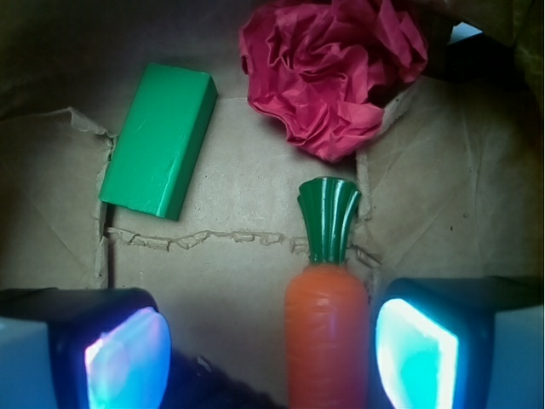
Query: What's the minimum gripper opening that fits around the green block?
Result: ~3.1 centimeters
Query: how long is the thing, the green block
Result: ~6.0 centimeters
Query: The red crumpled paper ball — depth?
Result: ~9.2 centimeters
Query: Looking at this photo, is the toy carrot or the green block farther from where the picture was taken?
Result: The green block
